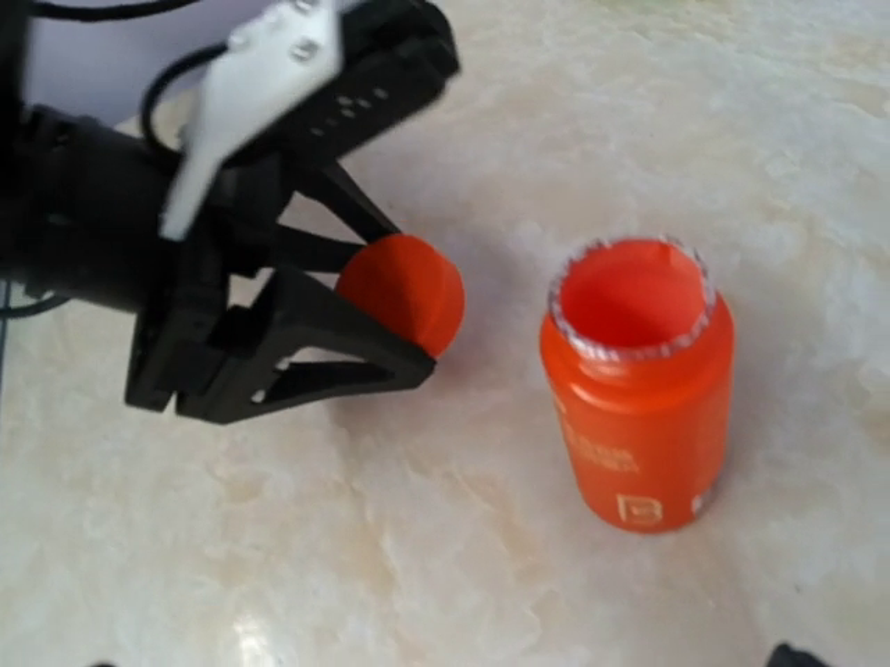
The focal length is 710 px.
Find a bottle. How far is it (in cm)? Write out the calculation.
Position in the image: (637, 332)
Edges: (551, 385), (730, 385)
Size in pixels = 730 − 551 = 179 px
Physical size ≈ 4.8 cm
Depth = focal length × physical size ÷ size in pixels = 710 × 4.8 ÷ 179 = 19.0 cm
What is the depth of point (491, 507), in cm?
26.0
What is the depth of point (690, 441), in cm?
18.7
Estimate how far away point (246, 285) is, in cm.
37.1
